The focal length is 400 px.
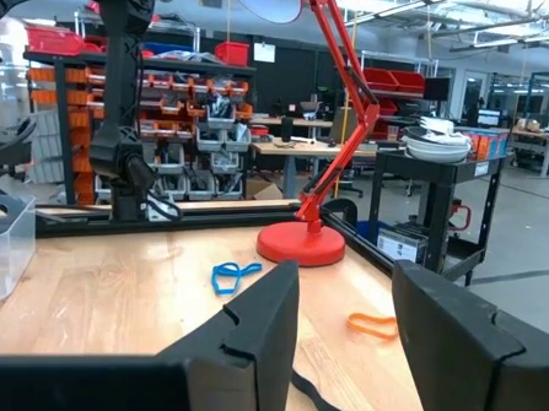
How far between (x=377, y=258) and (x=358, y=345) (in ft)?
0.712

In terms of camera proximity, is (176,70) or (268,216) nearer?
(268,216)

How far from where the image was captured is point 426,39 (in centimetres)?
538.4

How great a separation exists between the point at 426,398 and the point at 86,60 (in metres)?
2.554

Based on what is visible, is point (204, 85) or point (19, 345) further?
point (204, 85)

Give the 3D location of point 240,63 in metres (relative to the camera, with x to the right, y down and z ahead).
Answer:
(-0.185, -0.788, 2.218)

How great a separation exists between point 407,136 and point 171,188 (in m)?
1.326

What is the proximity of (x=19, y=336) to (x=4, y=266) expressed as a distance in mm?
101

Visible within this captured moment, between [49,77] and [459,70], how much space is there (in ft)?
16.824

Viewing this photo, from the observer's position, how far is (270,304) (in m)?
0.076

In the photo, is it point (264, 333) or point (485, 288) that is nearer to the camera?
point (264, 333)

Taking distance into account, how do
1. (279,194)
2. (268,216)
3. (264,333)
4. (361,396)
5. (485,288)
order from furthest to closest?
(279,194) > (485,288) > (268,216) > (361,396) > (264,333)

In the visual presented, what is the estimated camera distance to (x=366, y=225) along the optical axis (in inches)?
88.86

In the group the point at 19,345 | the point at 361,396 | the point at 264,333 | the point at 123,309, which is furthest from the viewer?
the point at 123,309

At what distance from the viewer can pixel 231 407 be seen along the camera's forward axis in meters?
0.047

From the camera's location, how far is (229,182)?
236.7 cm

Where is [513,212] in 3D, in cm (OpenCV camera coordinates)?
(255.1, 7.7, 403.2)

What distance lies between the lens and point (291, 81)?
15.923 feet

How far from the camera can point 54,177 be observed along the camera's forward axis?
255.5 centimetres

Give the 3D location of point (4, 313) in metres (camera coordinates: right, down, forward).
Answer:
(-0.294, 0.118, 0.454)

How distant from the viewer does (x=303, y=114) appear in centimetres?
484.5

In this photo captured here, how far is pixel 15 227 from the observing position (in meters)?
0.506

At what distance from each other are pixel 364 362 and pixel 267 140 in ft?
7.513
